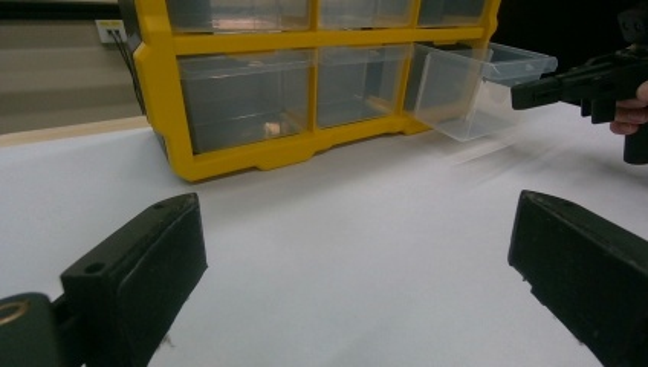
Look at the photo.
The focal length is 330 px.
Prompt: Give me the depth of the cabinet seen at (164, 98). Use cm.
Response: 23.8 cm.

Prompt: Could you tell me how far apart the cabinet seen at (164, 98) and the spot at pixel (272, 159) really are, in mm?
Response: 108 mm.

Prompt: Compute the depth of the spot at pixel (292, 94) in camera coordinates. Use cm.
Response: 30.9 cm.

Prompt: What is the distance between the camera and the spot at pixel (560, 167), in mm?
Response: 359 mm.

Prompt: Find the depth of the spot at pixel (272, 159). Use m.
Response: 0.314 m.

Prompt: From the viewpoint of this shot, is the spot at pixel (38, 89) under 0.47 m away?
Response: No.

